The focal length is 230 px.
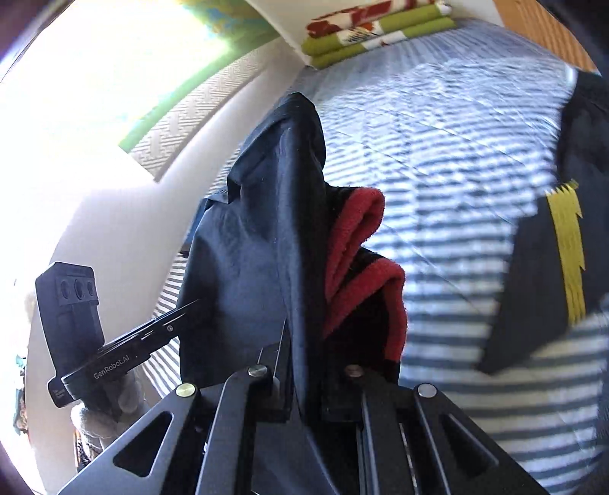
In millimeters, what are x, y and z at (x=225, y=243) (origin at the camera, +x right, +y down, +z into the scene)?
(-68, -18, 191)

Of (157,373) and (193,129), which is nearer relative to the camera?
(157,373)

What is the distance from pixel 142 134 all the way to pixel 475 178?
3.042 ft

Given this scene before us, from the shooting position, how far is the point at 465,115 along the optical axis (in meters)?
0.293

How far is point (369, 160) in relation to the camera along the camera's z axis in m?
0.390

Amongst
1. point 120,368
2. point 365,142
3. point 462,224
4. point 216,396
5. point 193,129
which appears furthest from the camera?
point 193,129

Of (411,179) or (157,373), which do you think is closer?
(411,179)

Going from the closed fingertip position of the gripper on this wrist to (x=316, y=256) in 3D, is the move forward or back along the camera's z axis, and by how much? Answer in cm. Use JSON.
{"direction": "back", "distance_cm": 4.5}

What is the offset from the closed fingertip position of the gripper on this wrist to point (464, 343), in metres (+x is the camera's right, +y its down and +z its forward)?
(0.145, 0.036, 0.044)

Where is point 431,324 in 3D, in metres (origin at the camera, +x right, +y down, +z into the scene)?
(0.124, 0.059, 0.203)

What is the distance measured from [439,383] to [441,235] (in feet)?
0.536

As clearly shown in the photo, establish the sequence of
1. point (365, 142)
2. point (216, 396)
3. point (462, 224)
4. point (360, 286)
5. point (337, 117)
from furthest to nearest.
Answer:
1. point (337, 117)
2. point (365, 142)
3. point (462, 224)
4. point (360, 286)
5. point (216, 396)

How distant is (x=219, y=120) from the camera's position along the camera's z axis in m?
0.861

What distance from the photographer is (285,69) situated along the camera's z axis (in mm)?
1199

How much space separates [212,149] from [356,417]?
3.434ft

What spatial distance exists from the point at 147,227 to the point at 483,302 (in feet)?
2.885

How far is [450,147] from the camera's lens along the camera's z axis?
0.289m

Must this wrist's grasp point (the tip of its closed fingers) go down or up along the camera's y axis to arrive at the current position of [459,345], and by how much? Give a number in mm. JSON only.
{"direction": "down", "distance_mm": 38}

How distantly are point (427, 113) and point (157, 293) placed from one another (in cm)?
92.6

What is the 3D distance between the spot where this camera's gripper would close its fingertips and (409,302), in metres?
0.147

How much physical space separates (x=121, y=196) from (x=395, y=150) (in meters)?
0.798

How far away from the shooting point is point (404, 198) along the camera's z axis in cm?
30.3

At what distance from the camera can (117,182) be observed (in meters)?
0.557

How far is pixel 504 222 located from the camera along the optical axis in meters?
0.193

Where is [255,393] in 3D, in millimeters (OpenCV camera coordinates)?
(-17, 43, 70)

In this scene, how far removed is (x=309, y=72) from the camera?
1.178 meters

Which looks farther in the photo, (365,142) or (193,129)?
(193,129)
